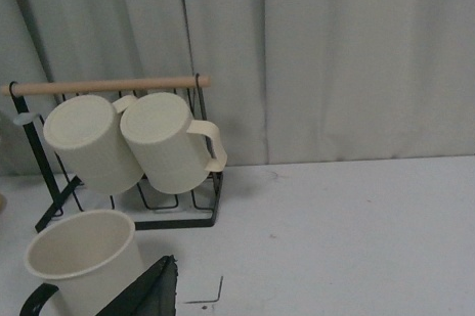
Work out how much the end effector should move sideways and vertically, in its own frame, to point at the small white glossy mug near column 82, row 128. It's 22.9 centimetres left and 10.7 centimetres down in the gripper's frame.
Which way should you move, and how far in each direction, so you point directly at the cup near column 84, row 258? You'd go 22.5 centimetres left and 22.2 centimetres down.
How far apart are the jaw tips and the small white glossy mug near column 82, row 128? About 39.9 centimetres.
